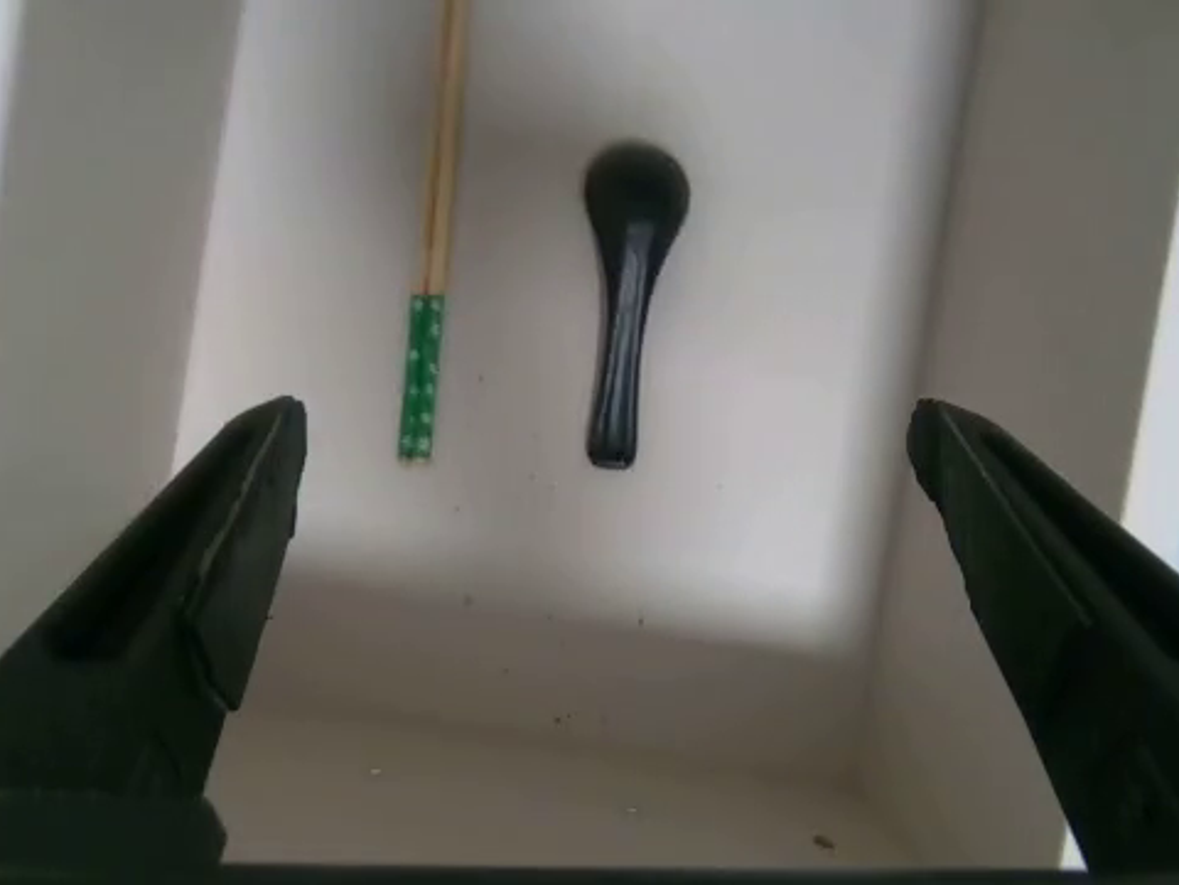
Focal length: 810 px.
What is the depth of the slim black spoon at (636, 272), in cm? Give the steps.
Physical size ≈ 13.2 cm
Endpoints: (636, 143), (636, 453)
Size in the image = 453 − 143 = 310 px
Distance = focal length × physical size ÷ size in the image = 810 × 13.2 ÷ 310 = 34.5 cm
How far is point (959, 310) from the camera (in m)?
0.331
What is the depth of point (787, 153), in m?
0.334
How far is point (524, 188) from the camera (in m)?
0.352
